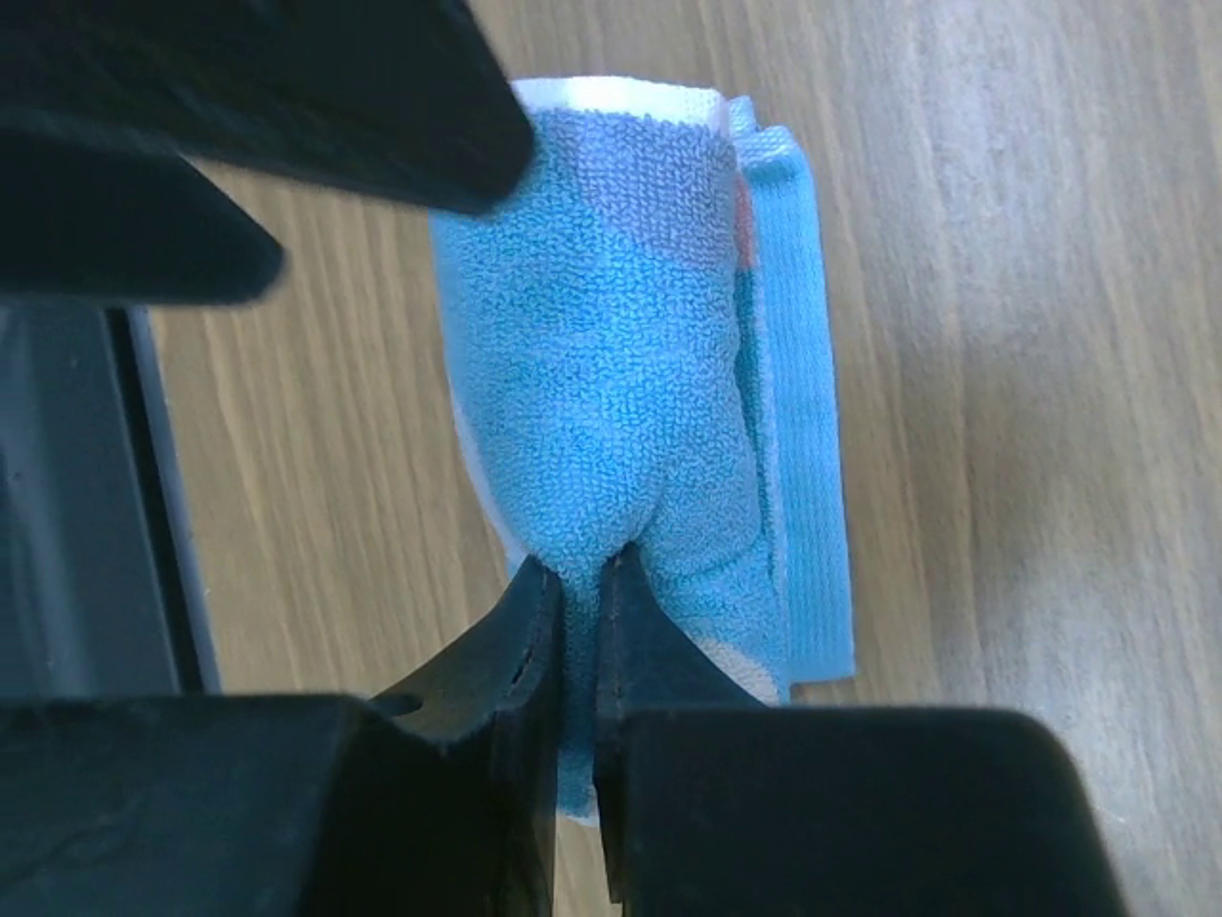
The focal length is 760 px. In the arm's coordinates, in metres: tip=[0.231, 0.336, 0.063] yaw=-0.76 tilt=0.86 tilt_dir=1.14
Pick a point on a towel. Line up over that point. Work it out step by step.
Towel: pixel (621, 363)
Spot straight below the gripper: (650, 531)
Offset right in the image ≈ 0.014 m (measured in the arm's xy plane; from this camera angle, the point appears left of the landing spot)
Offset up in the image ≈ 0.038 m
Image right, in the arm's axes = (cos(yaw), sin(yaw)) = (cos(-0.76), sin(-0.76)) = (0.725, -0.689)
Image up, in the arm's axes = (-sin(yaw), cos(yaw)) = (0.689, 0.725)
Move = offset right × image right + offset up × image up = 0.014 × (0.725, -0.689) + 0.038 × (0.689, 0.725) = (0.036, 0.018) m
Target = tip + move = (0.231, 0.336) + (0.036, 0.018) = (0.267, 0.354) m
Length of the move = √(0.036² + 0.018²) = 0.040 m
Lined up before moving (within 0.02 m)? 0.040 ≥ 0.02, so no
